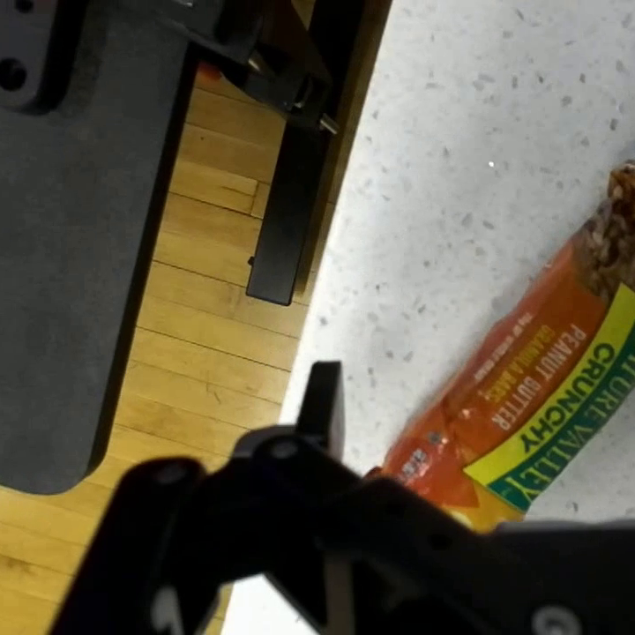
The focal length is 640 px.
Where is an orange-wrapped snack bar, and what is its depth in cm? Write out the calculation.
Pixel: (619, 292)
Endpoints: (512, 311), (622, 399)
Apparent size = √((622 - 512)² + (399 - 311)²) = 141 px
Real size ≈ 3.8 cm
Depth = focal length · real size / apparent size = 640 · 3.8 / 141 = 17.2 cm
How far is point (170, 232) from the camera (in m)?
1.067
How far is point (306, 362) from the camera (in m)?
0.201
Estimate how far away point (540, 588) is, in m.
0.074
